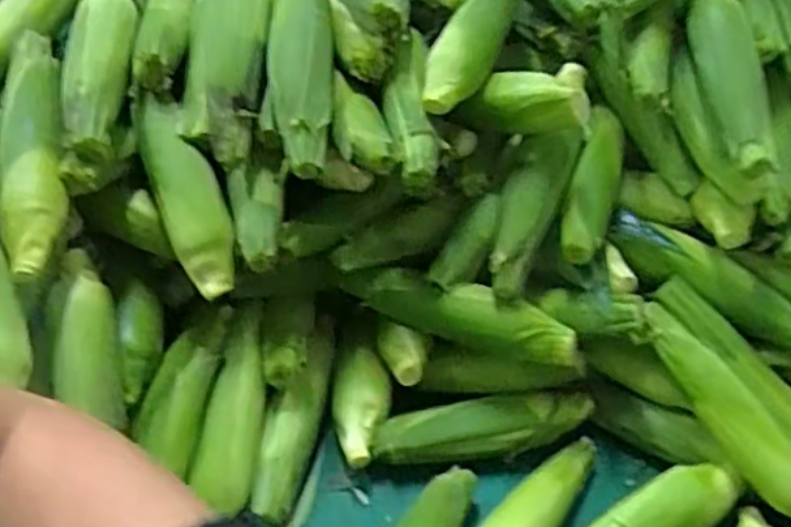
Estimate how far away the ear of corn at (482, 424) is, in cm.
75.6
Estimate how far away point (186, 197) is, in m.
0.701
